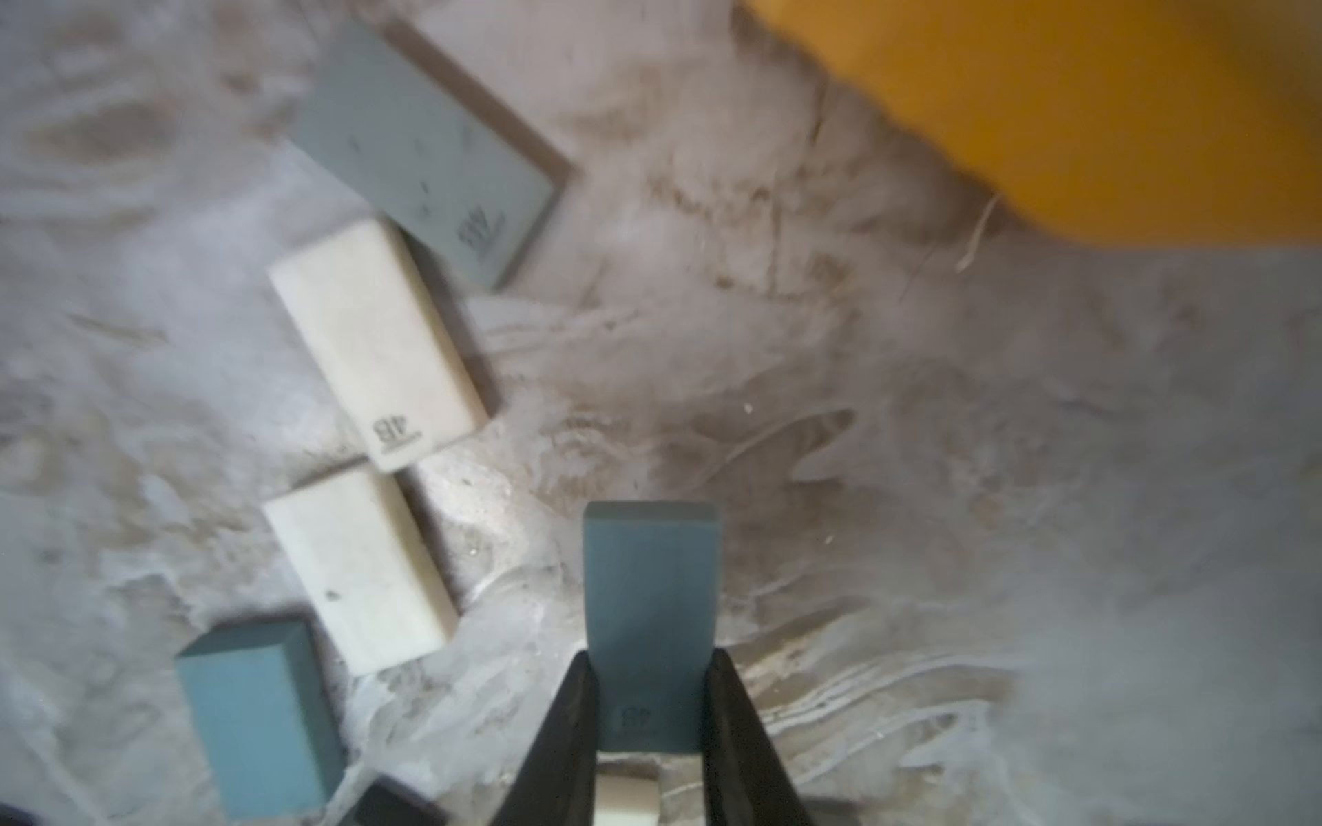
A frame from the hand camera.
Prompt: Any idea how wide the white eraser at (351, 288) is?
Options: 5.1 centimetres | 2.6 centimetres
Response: 2.6 centimetres

